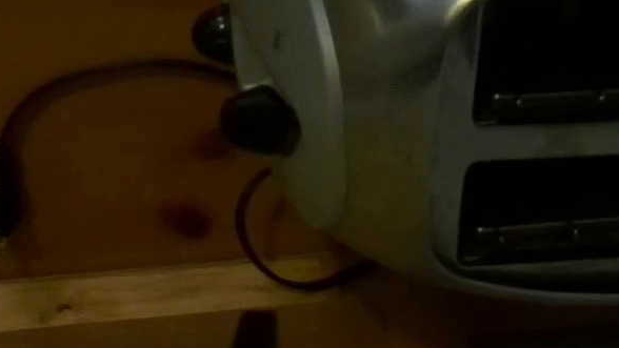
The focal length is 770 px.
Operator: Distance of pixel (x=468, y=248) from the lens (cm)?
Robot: The depth is 25 cm.
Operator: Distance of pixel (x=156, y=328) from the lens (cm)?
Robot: The depth is 43 cm.
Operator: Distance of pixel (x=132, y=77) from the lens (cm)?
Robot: The depth is 41 cm.
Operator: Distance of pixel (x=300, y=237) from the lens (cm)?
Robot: The depth is 47 cm.
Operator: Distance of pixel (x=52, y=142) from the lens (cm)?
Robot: The depth is 42 cm.
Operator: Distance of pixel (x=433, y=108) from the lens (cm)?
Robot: The depth is 22 cm.
